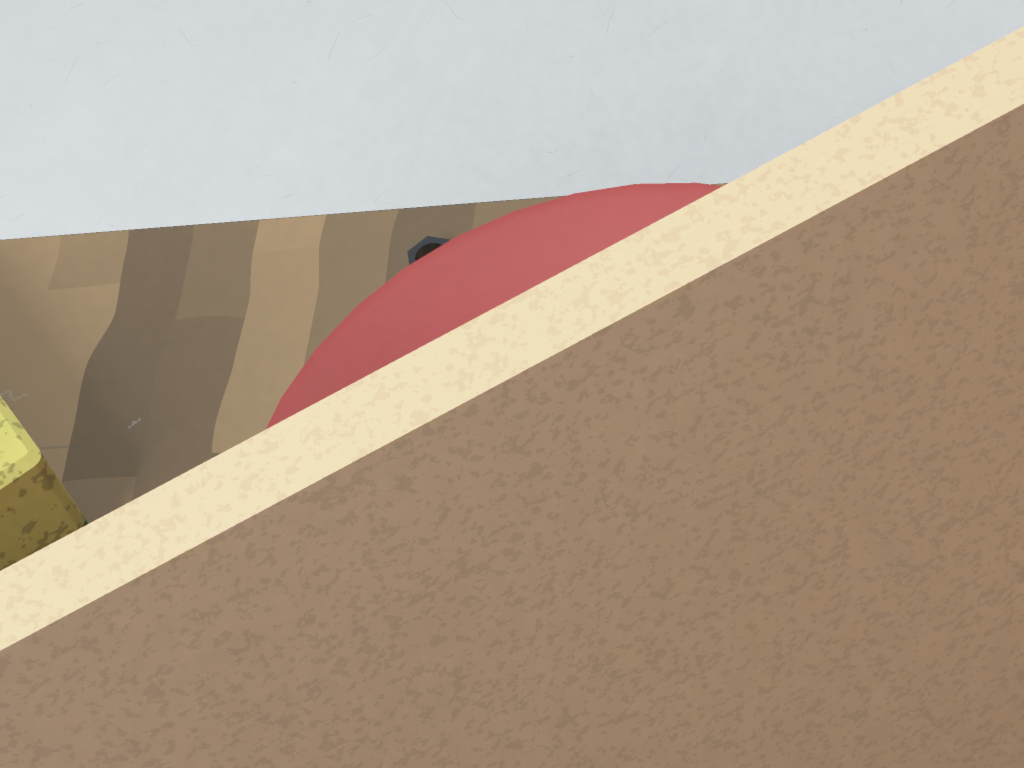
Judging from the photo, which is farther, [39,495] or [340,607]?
[39,495]

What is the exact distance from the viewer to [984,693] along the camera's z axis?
1.318 ft

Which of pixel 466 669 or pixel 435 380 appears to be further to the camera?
pixel 466 669

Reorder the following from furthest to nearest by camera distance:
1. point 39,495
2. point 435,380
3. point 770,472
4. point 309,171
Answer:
point 309,171 → point 39,495 → point 770,472 → point 435,380

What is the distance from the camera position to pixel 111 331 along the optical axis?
0.644 meters

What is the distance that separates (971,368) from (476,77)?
139.2 centimetres

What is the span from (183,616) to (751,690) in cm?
8.8

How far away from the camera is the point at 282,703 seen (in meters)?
0.340

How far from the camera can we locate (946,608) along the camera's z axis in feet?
1.258

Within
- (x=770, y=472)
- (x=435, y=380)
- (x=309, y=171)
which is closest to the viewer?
(x=435, y=380)

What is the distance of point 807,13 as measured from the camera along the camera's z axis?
1.689 meters

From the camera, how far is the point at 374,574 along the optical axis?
33.1cm

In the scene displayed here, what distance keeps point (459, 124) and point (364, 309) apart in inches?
43.95

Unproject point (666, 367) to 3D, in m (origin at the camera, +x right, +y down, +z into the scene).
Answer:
(0.017, -0.002, 0.327)

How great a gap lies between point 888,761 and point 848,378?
0.082 metres

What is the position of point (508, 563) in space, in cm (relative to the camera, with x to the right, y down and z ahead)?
(0.0, 2.1, 33.9)

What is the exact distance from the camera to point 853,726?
1.292 feet

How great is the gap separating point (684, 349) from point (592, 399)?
12 mm

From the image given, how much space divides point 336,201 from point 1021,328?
136.3cm

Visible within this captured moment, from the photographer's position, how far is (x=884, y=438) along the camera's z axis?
353 mm

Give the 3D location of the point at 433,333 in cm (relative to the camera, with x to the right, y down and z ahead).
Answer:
(-1.6, -1.0, 60.0)

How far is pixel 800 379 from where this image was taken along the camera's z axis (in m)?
0.338
